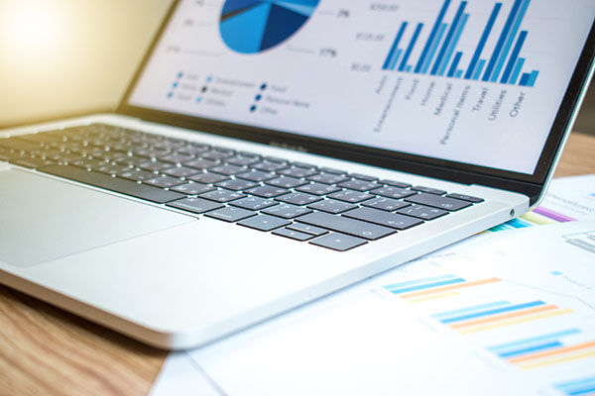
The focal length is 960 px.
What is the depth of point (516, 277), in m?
0.381
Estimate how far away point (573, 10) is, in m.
0.485
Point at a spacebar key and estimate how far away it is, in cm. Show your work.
Position in the image: (113, 183)
Opposite edges: (39, 168), (184, 197)
Apparent size = sqrt((184 - 39)^2 + (197 - 168)^2) = 148 px
Physical size ≈ 7.2 cm
Depth = focal length * physical size / apparent size = 960 * 7.2 / 148 = 46.7 cm
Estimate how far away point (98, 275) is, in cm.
35.0
